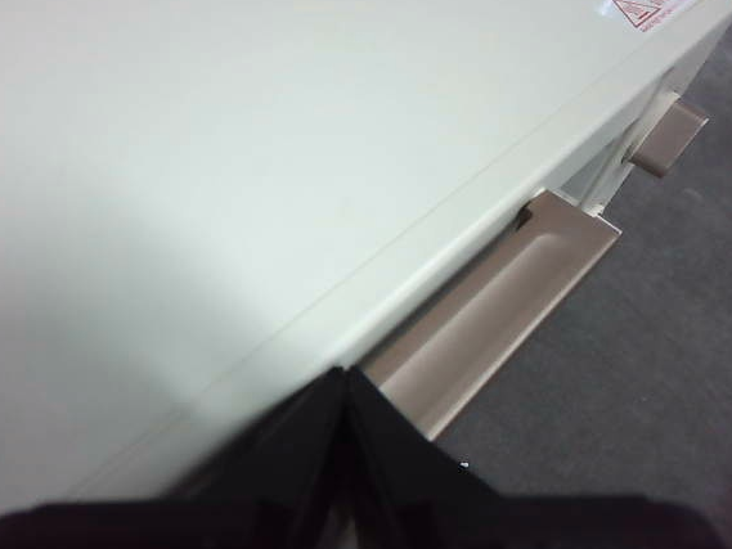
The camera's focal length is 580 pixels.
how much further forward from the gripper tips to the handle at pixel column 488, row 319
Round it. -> 4 centimetres.
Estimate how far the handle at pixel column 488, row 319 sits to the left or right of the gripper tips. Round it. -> Right: 4 centimetres.
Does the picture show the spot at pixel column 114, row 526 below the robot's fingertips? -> Yes.
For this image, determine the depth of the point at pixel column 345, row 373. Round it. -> 13 centimetres.
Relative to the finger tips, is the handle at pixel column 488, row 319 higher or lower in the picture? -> Higher.
